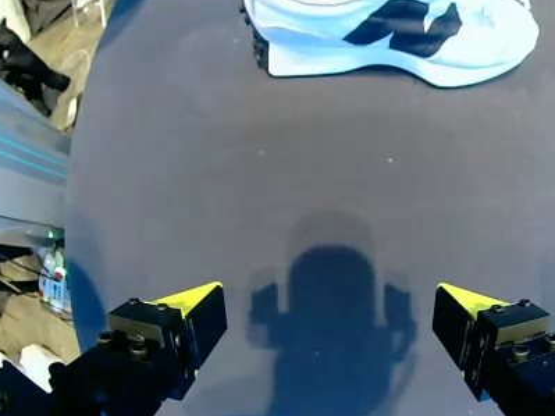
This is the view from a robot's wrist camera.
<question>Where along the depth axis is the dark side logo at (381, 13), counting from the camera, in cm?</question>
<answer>Roughly 16.6 centimeters from the viewpoint.</answer>
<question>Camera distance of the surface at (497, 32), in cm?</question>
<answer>About 15.9 centimeters from the camera.</answer>
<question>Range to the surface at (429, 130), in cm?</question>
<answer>Around 22.2 centimeters.</answer>
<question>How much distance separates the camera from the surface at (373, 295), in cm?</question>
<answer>Roughly 21.6 centimeters.</answer>
